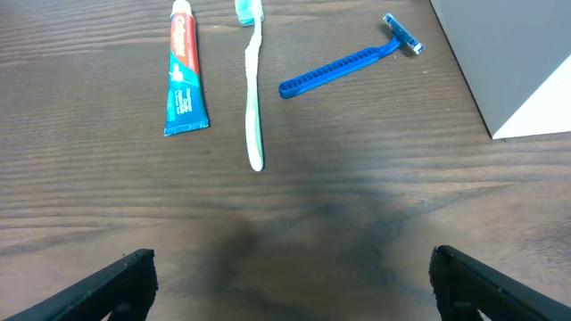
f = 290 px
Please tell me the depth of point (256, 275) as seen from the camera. 16.9 cm
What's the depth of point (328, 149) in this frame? 20.2 cm
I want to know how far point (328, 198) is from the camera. 18.6 cm
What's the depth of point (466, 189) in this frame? 17.8 cm
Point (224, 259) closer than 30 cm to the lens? Yep
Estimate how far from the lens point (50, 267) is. 18.6 cm
